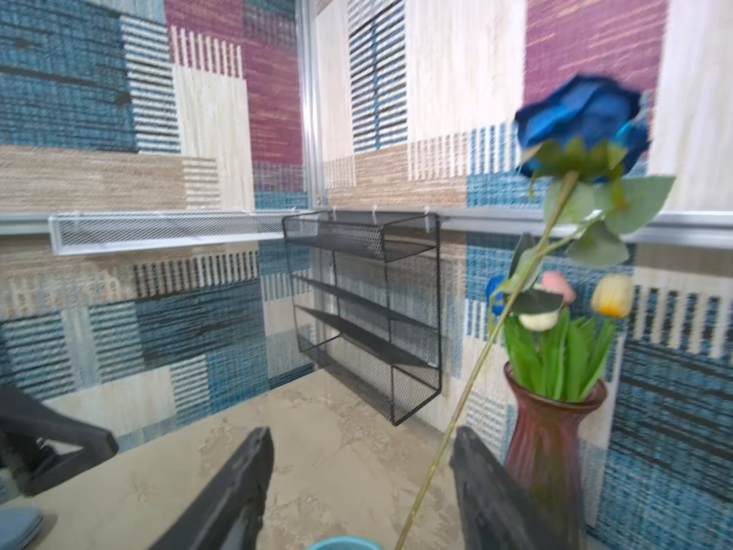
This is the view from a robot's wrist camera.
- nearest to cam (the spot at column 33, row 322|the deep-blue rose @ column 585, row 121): the deep-blue rose @ column 585, row 121
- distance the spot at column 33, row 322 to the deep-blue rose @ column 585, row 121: 30.4 inches
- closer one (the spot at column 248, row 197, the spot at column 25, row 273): the spot at column 25, row 273
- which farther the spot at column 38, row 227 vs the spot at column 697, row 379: the spot at column 38, row 227
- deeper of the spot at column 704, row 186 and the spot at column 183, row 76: the spot at column 183, row 76
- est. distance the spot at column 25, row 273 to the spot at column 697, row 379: 36.5 inches
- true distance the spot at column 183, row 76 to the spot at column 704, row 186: 31.1 inches
